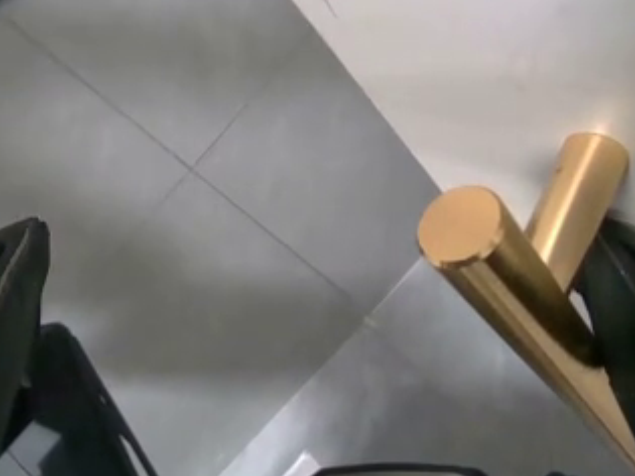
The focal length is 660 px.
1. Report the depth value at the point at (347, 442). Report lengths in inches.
Approximately 35.2 in.
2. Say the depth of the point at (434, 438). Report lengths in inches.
32.4 in from the camera.
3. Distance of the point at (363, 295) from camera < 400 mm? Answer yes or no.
no
